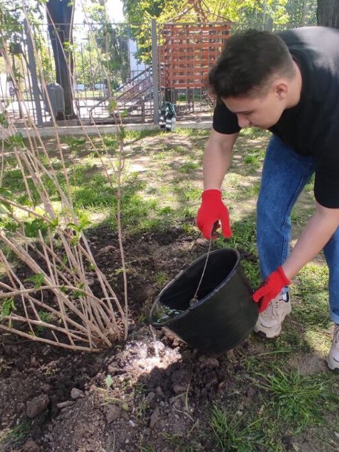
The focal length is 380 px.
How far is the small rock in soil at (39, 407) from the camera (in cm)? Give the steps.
Endpoints: (26, 414), (48, 396)
Physical size ≈ 11.8 cm
Size in pixels = √((48 − 26)² + (414 − 396)²) = 28 px
Depth = focal length × physical size ÷ size in pixels = 380 × 11.8 ÷ 28 = 160.1 cm
